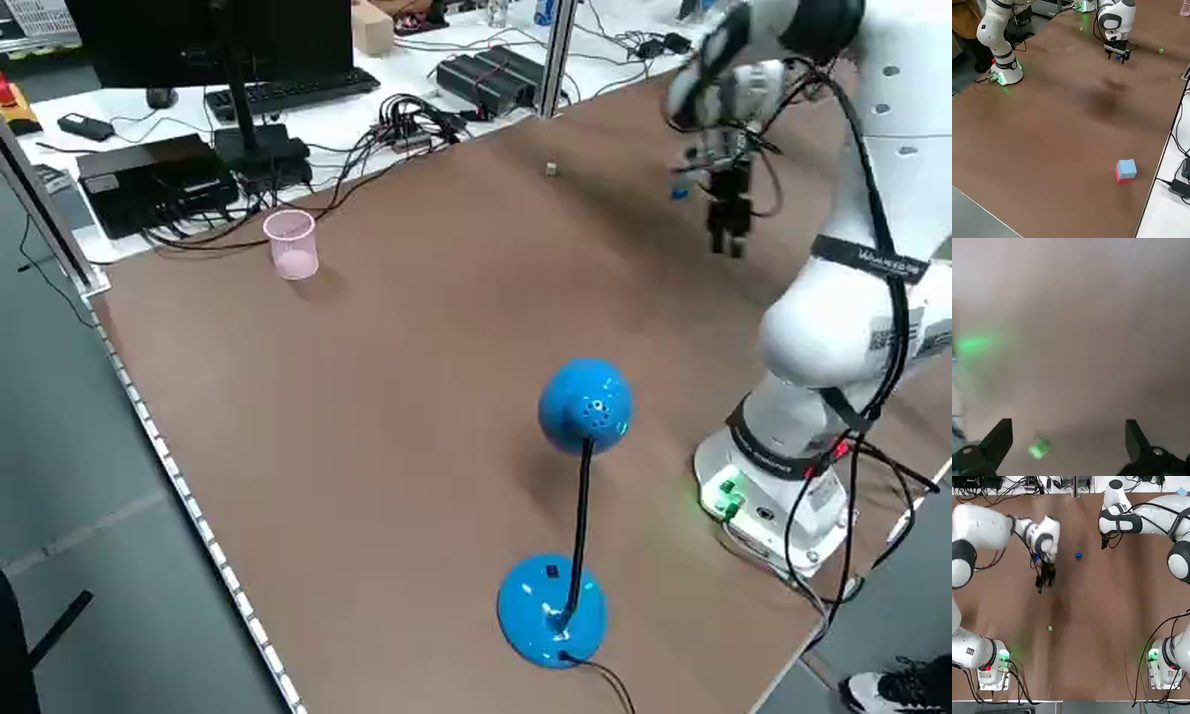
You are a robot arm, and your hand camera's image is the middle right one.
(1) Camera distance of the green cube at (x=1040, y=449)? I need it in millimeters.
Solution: 328
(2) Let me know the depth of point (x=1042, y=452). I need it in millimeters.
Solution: 329
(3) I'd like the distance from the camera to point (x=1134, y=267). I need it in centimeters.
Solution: 16.4
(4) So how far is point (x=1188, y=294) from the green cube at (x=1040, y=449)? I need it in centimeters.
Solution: 31.1
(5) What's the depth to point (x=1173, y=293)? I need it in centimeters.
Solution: 15.2
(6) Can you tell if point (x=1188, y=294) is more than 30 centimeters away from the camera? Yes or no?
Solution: no
